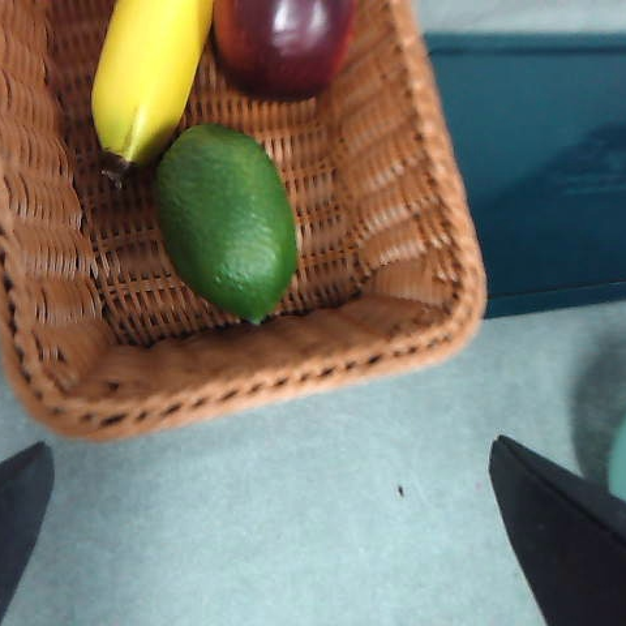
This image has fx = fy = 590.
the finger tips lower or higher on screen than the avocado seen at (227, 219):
lower
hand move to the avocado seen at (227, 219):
left 0.020 m, up 0.022 m, forward 0.134 m
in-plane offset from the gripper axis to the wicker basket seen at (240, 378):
left 0.014 m, down 0.033 m
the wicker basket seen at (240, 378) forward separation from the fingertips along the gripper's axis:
0.100 m
